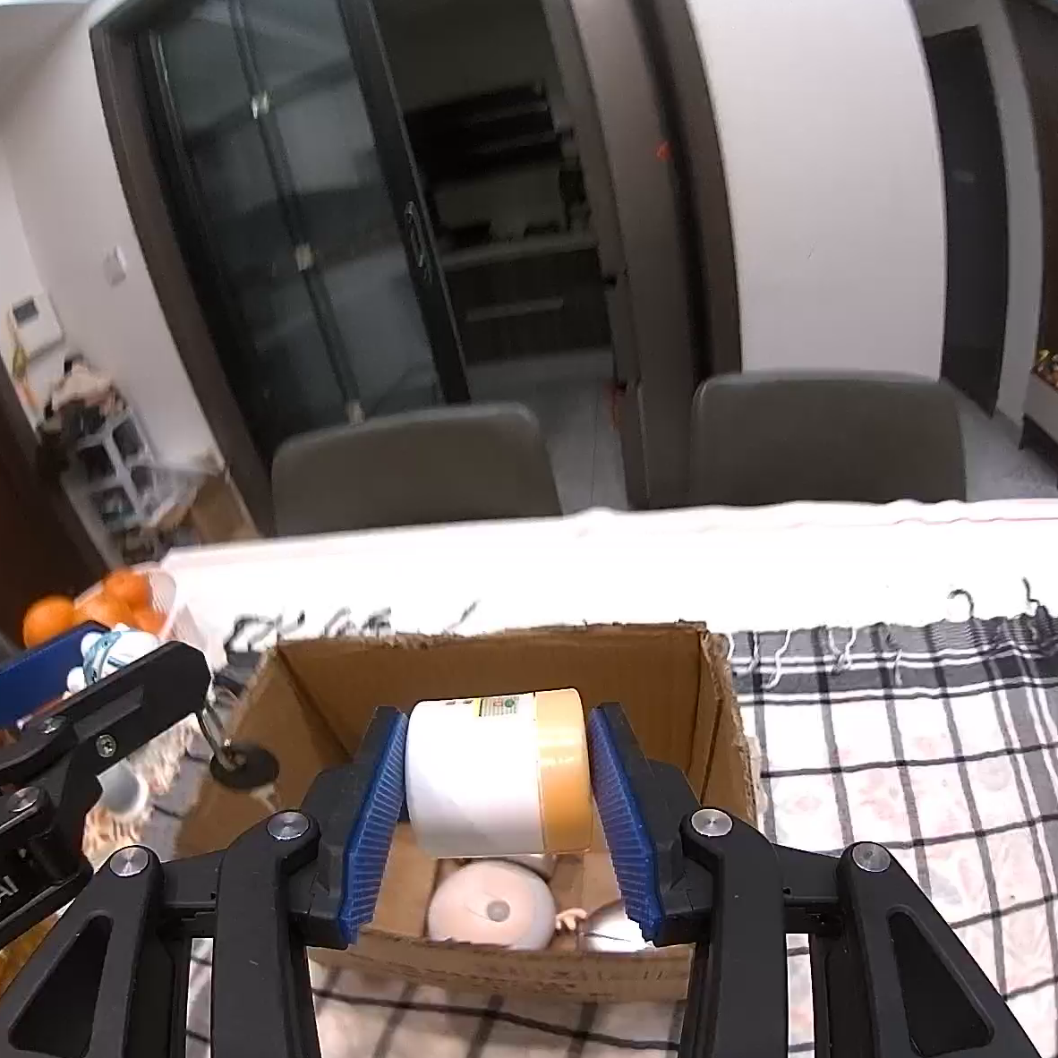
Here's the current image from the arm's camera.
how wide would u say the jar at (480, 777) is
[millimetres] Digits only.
37
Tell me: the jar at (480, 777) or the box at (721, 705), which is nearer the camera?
jar
